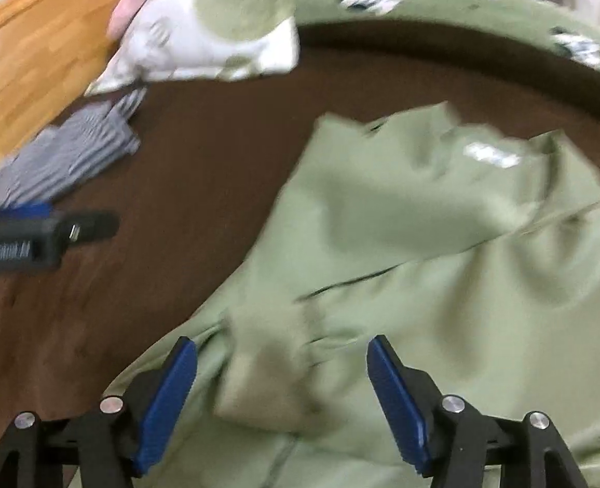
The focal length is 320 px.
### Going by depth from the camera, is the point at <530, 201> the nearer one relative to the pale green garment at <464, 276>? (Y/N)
N

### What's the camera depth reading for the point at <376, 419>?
I'd estimate 18.2 cm.

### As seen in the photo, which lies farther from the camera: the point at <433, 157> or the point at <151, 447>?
The point at <433, 157> sits farther back.

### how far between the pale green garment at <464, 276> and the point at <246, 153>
Just about 30.4 cm.

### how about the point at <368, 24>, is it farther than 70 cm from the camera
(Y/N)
N

